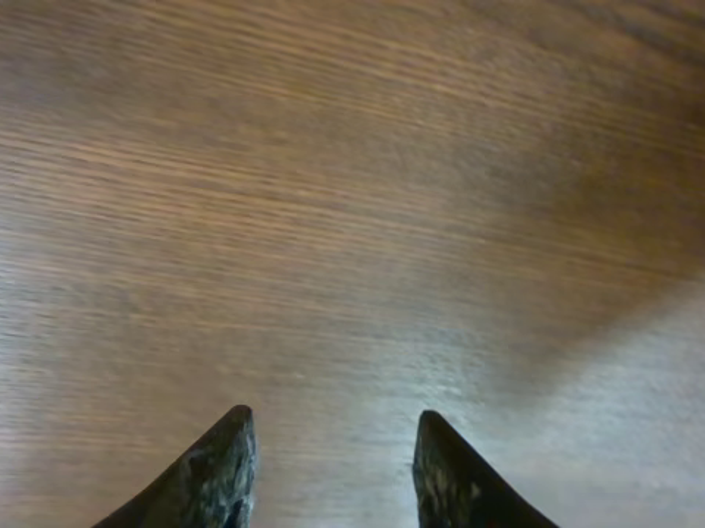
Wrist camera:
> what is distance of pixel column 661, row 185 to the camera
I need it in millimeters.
The camera is 173 mm from pixel column 661, row 185.
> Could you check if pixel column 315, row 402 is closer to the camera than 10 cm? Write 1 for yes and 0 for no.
0
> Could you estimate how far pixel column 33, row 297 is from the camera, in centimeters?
About 15 cm from the camera.
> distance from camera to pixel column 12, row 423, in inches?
Pixel column 12, row 423 sits about 7 in away.
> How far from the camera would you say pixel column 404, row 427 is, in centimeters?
Approximately 20 cm.
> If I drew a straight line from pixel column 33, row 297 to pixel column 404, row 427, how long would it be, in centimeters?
Somewhere around 14 cm.
